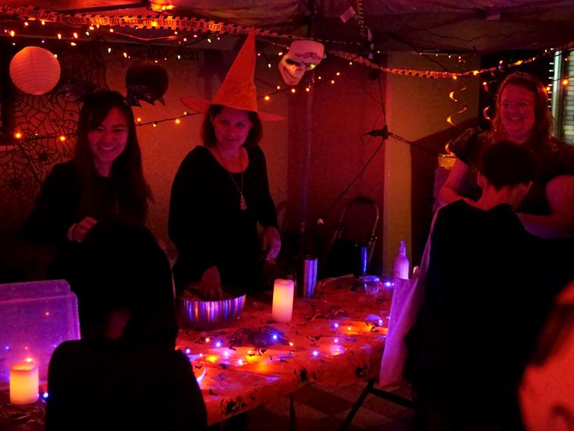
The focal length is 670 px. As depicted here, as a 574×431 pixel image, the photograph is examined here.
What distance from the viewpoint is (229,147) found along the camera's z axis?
307 centimetres

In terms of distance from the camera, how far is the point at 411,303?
249 centimetres

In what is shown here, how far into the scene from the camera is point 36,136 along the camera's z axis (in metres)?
4.77

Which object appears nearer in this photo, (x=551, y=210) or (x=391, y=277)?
(x=551, y=210)

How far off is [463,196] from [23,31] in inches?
121

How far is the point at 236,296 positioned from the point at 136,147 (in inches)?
30.2

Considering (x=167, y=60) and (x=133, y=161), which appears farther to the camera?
(x=167, y=60)

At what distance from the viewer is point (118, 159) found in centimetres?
279

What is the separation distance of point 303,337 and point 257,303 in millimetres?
468

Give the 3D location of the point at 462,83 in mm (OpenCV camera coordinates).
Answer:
(1464, -1107, 5664)

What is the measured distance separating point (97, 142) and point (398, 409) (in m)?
2.37

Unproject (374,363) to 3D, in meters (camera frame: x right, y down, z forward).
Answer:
(0.33, 0.55, 2.53)

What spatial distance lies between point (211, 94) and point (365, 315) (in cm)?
327

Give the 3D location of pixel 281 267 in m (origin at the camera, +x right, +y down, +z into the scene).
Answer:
(-0.03, 0.33, 4.31)

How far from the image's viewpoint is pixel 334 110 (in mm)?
5816

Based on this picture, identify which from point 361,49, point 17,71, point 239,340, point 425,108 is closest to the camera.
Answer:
point 239,340

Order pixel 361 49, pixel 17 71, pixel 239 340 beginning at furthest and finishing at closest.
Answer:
1. pixel 361 49
2. pixel 17 71
3. pixel 239 340

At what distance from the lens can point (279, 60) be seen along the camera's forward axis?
5.88m

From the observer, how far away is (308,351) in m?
2.43

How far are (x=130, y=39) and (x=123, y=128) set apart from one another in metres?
2.14

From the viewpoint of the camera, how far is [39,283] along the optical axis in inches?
84.5

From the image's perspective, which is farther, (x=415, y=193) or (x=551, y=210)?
(x=415, y=193)

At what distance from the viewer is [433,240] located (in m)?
2.30
